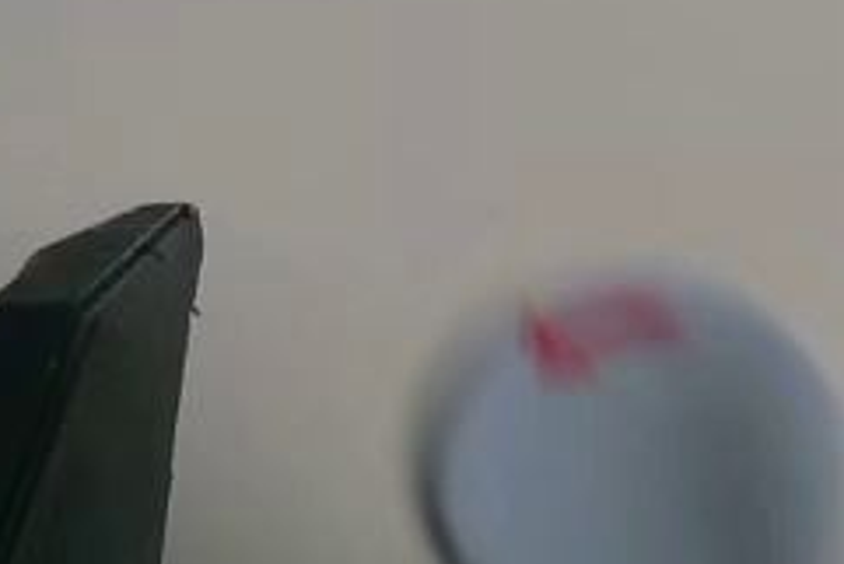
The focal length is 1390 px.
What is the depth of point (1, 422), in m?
0.093
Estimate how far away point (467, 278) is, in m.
0.184
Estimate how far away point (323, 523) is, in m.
0.164
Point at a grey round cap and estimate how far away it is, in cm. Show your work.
Position in the image: (642, 467)
Edge pixels: (414, 419), (837, 532)
Apparent size = √((837 − 414)² + (532 − 419)²) = 438 px
Actual size ≈ 5.2 cm
Depth = focal length × actual size ÷ apparent size = 1390 × 5.2 ÷ 438 = 16.5 cm
